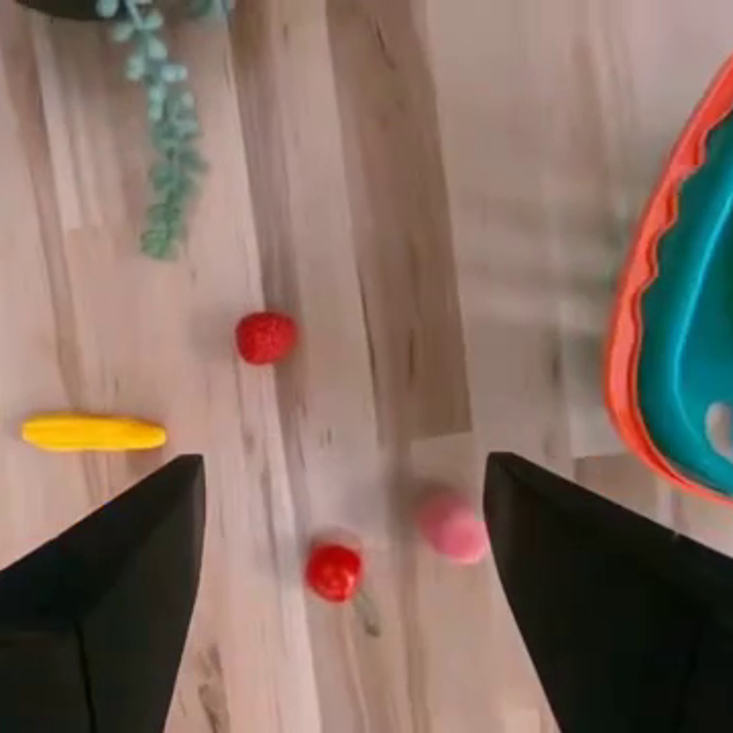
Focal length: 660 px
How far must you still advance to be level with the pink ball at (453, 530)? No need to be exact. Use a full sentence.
The along-axis distance from the fingertips to the pink ball at (453, 530) works out to 14 centimetres.
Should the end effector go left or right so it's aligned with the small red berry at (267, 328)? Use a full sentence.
To line up with the small red berry at (267, 328), the gripper must shift left.
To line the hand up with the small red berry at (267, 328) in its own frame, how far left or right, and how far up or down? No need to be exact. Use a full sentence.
The alignment correction needed for the small red berry at (267, 328) in the gripper's frame is 2 centimetres to the left and 3 centimetres down.
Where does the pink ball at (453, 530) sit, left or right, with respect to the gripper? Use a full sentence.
The lateral correction needed for the pink ball at (453, 530) is to the right.
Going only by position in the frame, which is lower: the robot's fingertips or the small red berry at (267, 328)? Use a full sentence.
The robot's fingertips are lower in the frame.
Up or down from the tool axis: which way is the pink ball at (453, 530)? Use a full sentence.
In the end effector's frame, pointing straight at the pink ball at (453, 530) requires the gripper to move down.
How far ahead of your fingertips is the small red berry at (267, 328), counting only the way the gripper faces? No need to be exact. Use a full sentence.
The fingertips would draw level with the small red berry at (267, 328) after a forward move of 18 centimetres.
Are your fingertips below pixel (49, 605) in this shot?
No.
